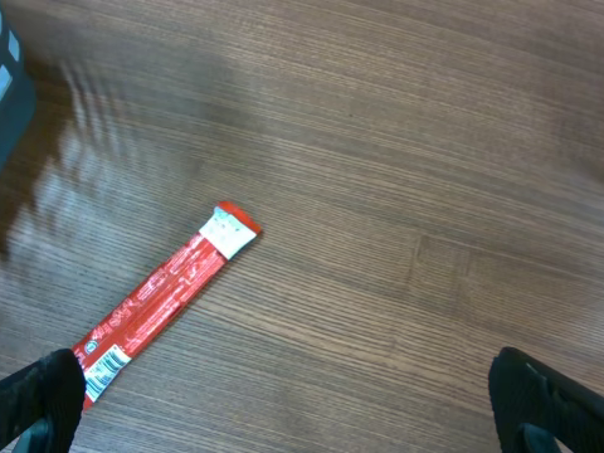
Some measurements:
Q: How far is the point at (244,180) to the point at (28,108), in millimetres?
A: 160mm.
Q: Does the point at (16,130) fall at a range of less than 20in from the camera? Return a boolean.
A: True
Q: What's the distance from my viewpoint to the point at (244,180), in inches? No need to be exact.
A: 11in.
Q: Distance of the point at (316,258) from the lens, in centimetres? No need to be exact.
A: 28cm.
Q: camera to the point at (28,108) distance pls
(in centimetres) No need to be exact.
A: 28cm.
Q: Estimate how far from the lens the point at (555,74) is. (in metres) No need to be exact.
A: 0.35m.
